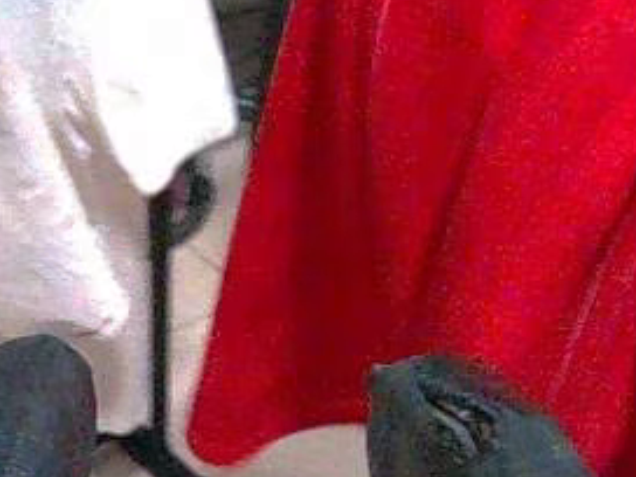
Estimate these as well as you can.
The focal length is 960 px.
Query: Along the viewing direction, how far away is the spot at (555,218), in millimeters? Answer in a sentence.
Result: The camera sees the spot at (555,218) at a depth of 346 mm.
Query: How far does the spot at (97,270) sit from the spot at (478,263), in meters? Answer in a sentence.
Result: Between the spot at (478,263) and the spot at (97,270), the distance is 0.35 m.
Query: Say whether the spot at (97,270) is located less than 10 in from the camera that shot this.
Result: no
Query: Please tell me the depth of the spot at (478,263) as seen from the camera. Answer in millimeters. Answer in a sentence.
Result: Measured from the camera, the spot at (478,263) is 367 mm away.
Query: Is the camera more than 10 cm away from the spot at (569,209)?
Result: yes
